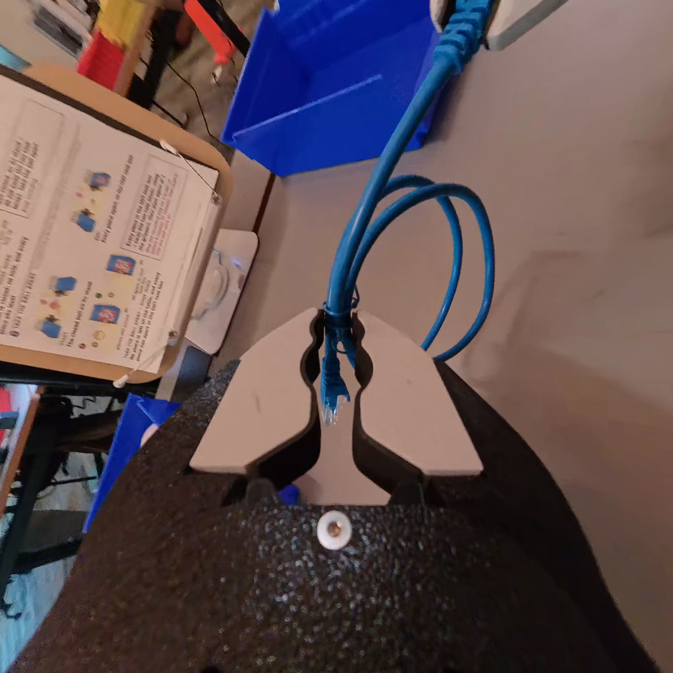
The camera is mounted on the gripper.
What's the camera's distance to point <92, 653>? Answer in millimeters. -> approx. 37 millimeters
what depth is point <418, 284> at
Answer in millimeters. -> approx. 296 millimeters
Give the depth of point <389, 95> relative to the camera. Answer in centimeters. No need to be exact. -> approx. 26 centimeters
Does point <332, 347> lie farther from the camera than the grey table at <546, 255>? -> no
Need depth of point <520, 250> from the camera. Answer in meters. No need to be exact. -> approx. 0.25 meters
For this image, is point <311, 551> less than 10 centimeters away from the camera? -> yes
